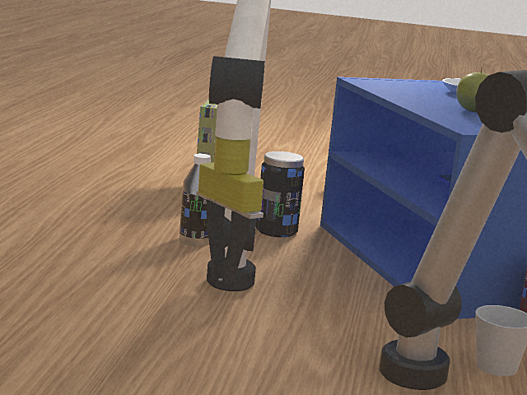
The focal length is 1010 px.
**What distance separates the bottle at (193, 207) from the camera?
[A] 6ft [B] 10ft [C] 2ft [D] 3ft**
A

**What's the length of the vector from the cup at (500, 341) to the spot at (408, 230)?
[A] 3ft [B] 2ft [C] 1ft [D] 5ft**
B

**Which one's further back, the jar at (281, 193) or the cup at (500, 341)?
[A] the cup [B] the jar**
B

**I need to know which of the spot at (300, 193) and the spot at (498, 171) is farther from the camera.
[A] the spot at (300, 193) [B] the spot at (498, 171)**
A

